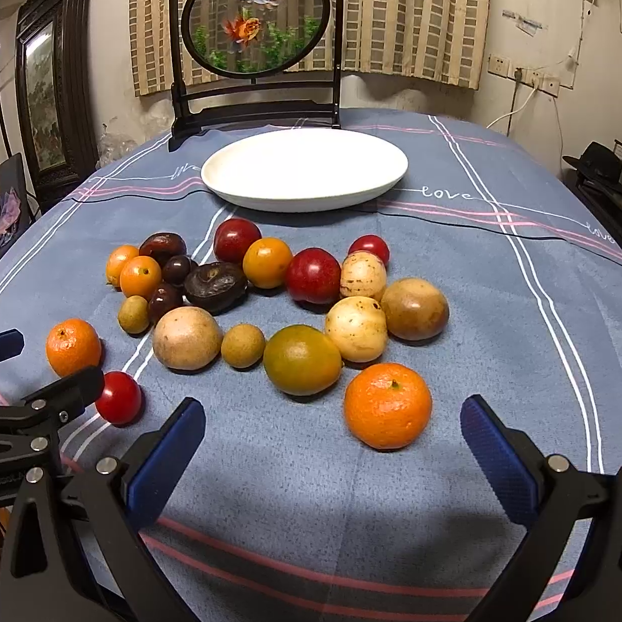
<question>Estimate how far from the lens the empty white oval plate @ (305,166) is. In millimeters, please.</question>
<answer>384</answer>
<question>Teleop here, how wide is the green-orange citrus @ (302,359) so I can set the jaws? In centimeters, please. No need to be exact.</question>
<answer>4</answer>
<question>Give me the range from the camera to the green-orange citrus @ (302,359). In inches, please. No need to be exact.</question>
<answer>6</answer>
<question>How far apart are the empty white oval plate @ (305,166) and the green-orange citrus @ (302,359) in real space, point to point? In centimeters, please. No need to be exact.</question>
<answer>32</answer>
